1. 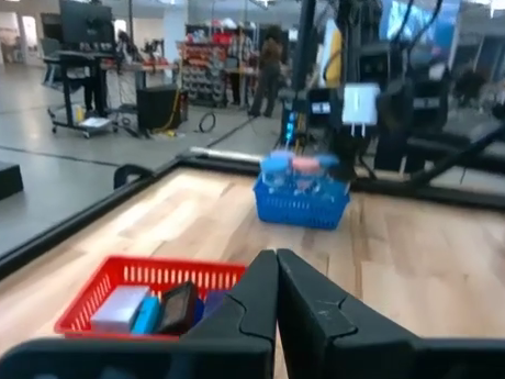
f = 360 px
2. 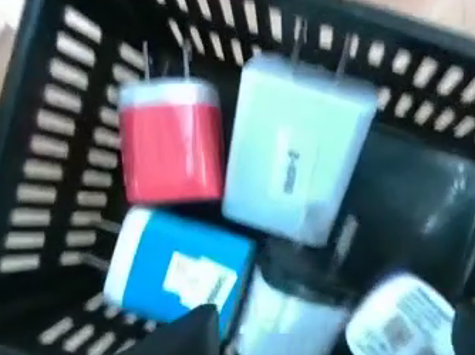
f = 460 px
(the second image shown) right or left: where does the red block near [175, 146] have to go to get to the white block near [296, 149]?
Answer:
right
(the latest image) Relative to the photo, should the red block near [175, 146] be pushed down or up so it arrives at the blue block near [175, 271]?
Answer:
down
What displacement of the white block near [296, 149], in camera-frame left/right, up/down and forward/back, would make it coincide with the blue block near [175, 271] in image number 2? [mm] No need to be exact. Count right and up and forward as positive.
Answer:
(-34, -34, +6)
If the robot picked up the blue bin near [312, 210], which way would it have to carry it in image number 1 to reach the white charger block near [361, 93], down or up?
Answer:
up
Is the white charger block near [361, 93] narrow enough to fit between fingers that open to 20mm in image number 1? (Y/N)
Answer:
N
